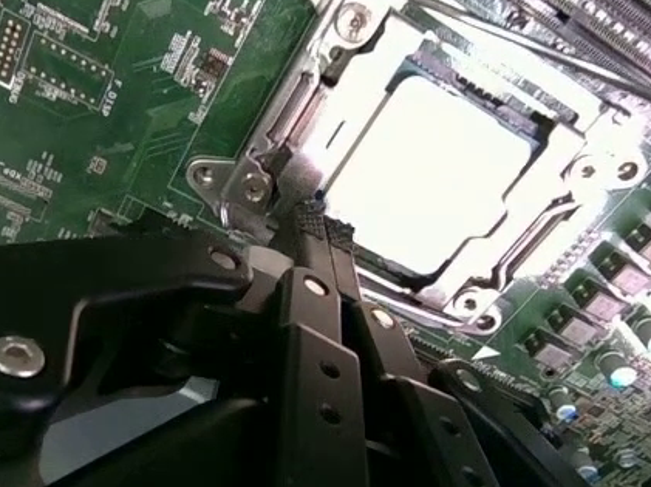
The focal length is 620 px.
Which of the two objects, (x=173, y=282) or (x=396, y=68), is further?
(x=396, y=68)

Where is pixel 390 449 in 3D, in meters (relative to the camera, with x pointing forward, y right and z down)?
(0.093, 0.010, 0.031)

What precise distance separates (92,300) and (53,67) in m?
0.09

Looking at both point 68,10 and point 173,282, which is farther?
point 68,10

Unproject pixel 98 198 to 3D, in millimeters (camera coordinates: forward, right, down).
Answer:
(161, -61, -12)

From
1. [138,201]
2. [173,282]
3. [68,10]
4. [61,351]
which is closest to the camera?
[61,351]

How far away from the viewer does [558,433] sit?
0.20m

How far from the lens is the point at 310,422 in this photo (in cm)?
7.7

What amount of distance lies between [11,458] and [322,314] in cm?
5.7

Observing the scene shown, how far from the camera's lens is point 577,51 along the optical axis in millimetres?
150

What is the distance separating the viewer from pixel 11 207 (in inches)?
6.30

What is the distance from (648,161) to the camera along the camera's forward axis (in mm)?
167

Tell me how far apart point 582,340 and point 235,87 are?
0.12 m

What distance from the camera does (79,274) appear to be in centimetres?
8.7

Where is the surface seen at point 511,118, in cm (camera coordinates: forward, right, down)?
(15.5, 4.4, -3.0)

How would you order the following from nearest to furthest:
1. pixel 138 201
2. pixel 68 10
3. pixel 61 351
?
pixel 61 351 → pixel 68 10 → pixel 138 201

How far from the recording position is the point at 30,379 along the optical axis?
0.216ft

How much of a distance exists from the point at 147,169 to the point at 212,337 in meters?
0.07

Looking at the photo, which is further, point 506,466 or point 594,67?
point 594,67

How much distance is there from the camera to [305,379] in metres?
0.09

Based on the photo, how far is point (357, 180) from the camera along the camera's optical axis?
15.5 centimetres

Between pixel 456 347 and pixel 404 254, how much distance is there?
0.144 feet

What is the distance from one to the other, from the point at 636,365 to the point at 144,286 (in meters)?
0.17
